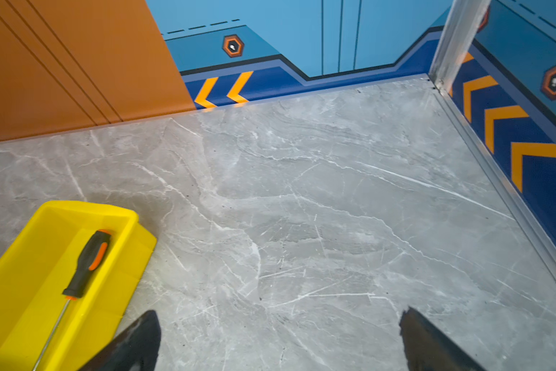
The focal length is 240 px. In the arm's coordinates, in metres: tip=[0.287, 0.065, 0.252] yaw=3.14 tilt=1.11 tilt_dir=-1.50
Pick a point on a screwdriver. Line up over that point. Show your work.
Screwdriver: at (91, 255)
Going straight down, the gripper lands at: (310, 355)
Offset right in the picture ~ -0.322 m
Offset up in the picture ~ 0.124 m
Picture right, in the arm's axes = (cos(yaw), sin(yaw)) = (cos(3.14), sin(3.14)) = (-1.000, 0.002)
Picture up, in the arm's axes = (-sin(yaw), cos(yaw)) = (-0.002, -1.000)
Move = offset right * picture right + offset up * picture up = -0.322 * (-1.000, 0.002) + 0.124 * (-0.002, -1.000) = (0.322, -0.125) m
New position = tip + move = (0.287, 0.065) + (0.322, -0.125) = (0.609, -0.060) m
Length of the move = sqrt(0.322**2 + (-0.125)**2) = 0.345 m
Lined up before moving (within 0.02 m)? 0.345 >= 0.02, so no
